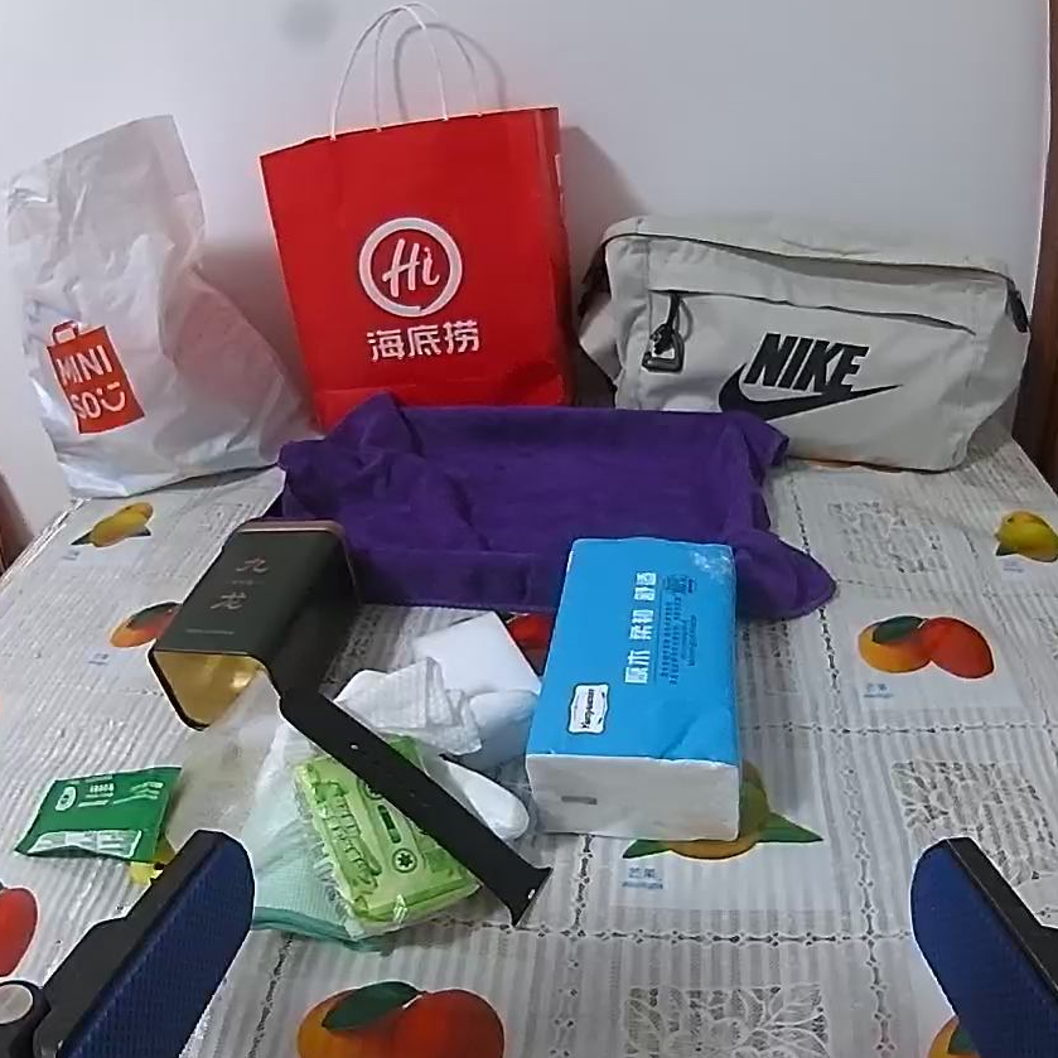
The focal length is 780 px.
The physical width of the blue tissue pack comes out to 8.4 centimetres.
The distance between the camera and the purple cloth at [458, 507] comes out to 54.5 centimetres.
Measured point to point, the green wipes packet at [109, 815] and the blue tissue pack at [633, 724] are 26.4 centimetres apart.
